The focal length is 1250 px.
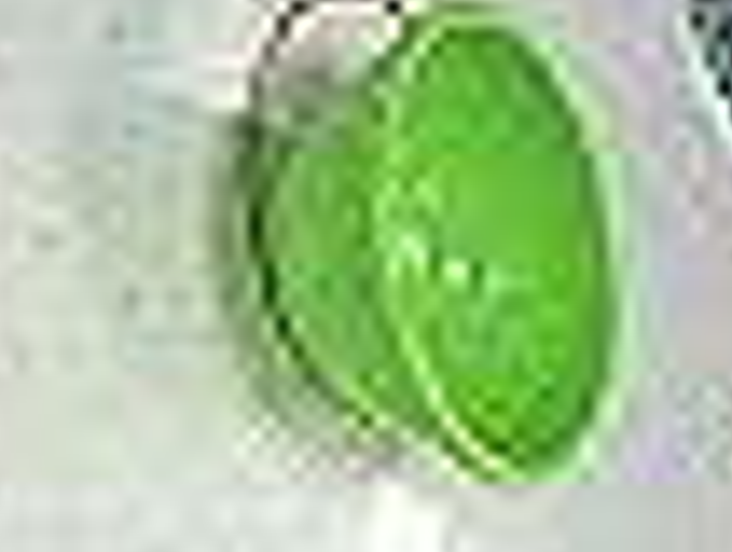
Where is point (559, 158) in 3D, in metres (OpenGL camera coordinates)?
(0.050, 0.031, -0.342)

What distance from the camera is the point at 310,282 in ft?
0.90

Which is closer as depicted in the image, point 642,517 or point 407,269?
point 407,269

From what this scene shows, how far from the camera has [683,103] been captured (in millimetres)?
569

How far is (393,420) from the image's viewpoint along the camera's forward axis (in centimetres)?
28.7

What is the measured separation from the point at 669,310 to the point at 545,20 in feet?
0.45

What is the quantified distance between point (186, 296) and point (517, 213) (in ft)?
0.34

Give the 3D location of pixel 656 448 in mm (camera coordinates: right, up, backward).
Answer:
(108, -66, -504)

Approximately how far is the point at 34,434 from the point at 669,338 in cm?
33.8

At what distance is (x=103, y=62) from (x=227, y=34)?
1.83 inches

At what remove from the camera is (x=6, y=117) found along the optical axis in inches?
9.67

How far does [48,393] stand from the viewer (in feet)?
0.81

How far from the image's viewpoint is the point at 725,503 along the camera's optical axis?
0.56 meters

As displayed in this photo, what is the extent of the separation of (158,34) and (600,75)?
0.26 m

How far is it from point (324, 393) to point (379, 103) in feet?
0.30

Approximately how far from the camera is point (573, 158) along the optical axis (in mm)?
341

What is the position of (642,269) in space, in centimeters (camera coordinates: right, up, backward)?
(10.6, 0.3, -51.4)

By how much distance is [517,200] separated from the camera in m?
0.35

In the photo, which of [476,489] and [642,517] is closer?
[476,489]

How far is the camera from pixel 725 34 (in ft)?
1.91
